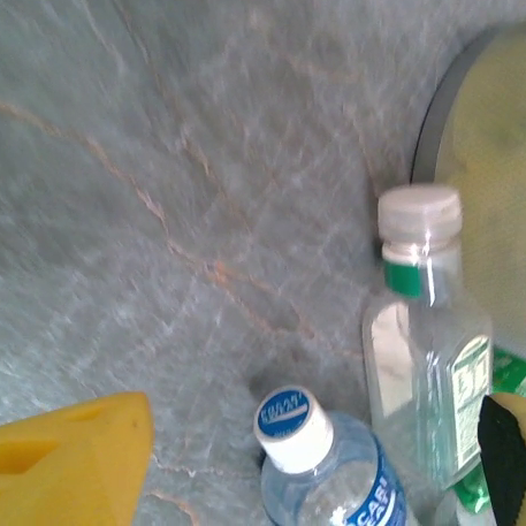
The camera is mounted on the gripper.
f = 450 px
### Swinging the camera right or left would put the bottle located at (x=425, y=329) farther from the centre of view. Which is it?
A) right
B) left
B) left

### To increase the gap between the white cap located at (x=292, y=427) and the bottle located at (x=425, y=329) by moving only the white cap located at (x=292, y=427), do I sweep it left or right in the image?
A) right
B) left
B) left

